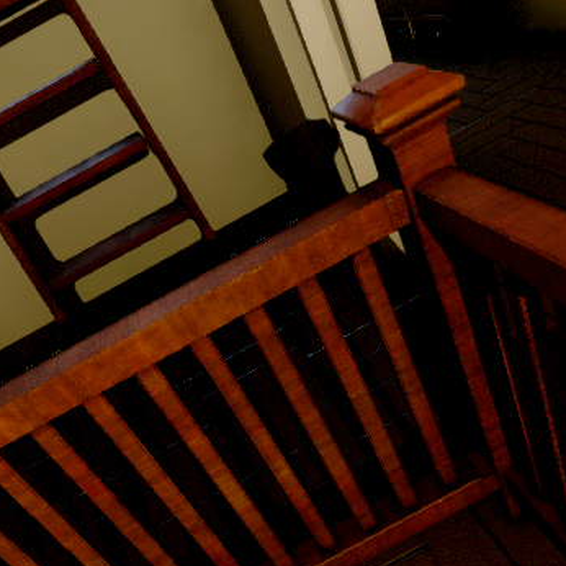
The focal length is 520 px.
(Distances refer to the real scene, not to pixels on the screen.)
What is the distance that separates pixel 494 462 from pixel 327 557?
16.6 inches

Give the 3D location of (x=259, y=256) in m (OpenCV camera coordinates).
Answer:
(-0.04, -0.05, 0.86)

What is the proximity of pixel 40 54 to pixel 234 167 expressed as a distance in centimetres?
104

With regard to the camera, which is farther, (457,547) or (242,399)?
(457,547)

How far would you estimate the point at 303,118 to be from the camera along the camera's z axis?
1935mm

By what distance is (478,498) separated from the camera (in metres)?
1.30

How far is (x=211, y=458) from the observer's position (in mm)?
1017

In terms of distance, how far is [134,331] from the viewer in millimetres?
823

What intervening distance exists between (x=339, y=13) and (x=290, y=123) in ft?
1.64

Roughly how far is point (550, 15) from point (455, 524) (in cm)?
327

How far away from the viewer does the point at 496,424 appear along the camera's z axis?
3.89ft

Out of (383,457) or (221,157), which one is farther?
(221,157)

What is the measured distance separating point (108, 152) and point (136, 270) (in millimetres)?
978

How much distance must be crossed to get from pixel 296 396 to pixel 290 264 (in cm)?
29

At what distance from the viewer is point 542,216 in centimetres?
68

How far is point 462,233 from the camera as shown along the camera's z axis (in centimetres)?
78

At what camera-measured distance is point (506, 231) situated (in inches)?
26.9

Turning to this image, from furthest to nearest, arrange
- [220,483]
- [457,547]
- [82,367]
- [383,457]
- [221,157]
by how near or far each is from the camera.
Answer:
[221,157], [457,547], [383,457], [220,483], [82,367]

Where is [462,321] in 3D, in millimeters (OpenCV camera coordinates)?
(316, 65, 1020)

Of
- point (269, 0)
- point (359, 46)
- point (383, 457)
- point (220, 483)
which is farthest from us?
point (359, 46)

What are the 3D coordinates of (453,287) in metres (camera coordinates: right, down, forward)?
(0.29, 0.00, 0.98)

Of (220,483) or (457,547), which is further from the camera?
(457,547)

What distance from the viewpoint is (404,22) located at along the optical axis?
404cm
